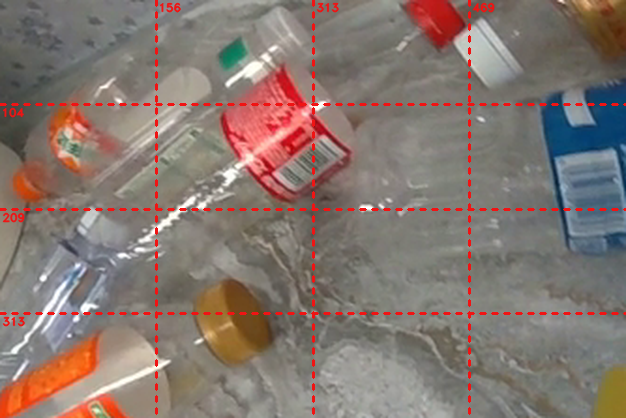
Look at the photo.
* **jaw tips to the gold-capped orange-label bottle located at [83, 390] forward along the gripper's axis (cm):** 20.3
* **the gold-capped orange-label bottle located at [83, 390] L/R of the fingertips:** left
